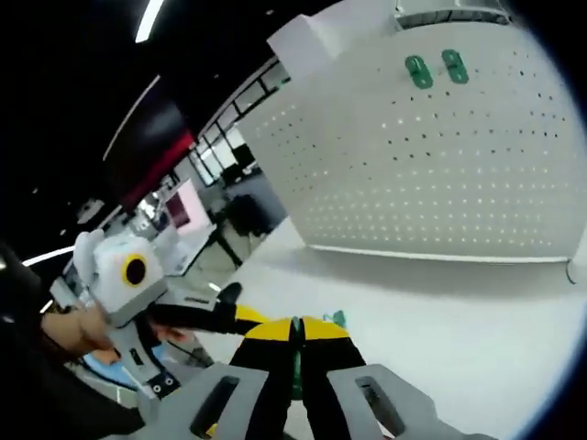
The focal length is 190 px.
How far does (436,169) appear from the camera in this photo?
0.696 ft

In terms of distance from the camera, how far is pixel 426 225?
277 millimetres

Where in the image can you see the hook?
(295, 366)

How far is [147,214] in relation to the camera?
401.1cm

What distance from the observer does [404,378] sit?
0.174 metres

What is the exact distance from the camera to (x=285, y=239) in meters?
0.640

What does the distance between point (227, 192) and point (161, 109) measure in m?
2.475

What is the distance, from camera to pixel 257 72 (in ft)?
9.552

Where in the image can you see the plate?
(440, 156)

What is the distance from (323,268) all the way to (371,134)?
311 mm

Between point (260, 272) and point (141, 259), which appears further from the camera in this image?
point (260, 272)

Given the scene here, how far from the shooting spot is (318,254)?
1.634ft

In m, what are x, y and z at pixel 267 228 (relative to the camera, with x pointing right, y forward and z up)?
(-0.439, 2.844, -0.019)

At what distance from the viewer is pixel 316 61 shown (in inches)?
71.61

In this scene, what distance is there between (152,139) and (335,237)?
72.2 centimetres

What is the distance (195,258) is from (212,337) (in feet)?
1.100

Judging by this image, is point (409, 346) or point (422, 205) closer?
point (409, 346)

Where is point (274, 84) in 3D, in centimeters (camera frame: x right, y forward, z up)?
(-44.4, 306.7, 281.9)

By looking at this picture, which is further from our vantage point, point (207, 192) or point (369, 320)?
point (207, 192)
